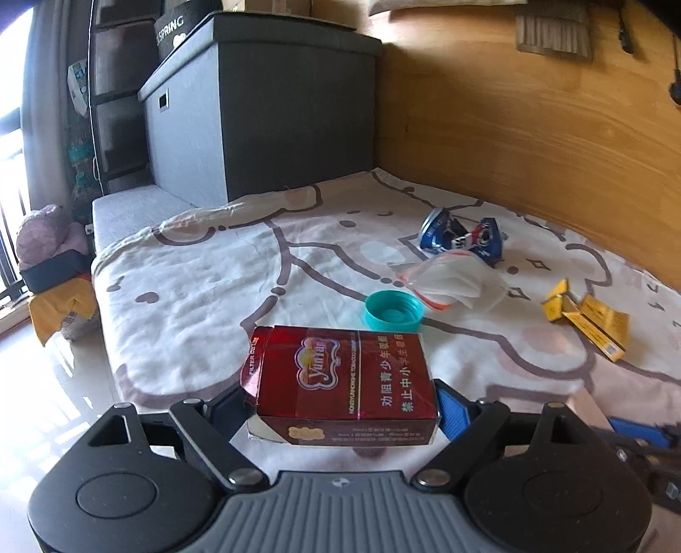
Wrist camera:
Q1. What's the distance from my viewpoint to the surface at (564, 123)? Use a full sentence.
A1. The distance from the camera to the surface at (564, 123) comes out to 35.1 centimetres.

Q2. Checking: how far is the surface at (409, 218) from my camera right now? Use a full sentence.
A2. The z-distance from the camera to the surface at (409, 218) is 48.6 centimetres.

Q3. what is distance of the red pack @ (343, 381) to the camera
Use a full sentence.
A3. The picture puts the red pack @ (343, 381) at a depth of 12.4 centimetres.

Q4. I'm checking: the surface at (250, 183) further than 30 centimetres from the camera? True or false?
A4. true

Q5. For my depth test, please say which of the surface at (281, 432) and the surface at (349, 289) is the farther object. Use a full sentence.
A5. Between the surface at (281, 432) and the surface at (349, 289), the object deeper in the scene is the surface at (349, 289).

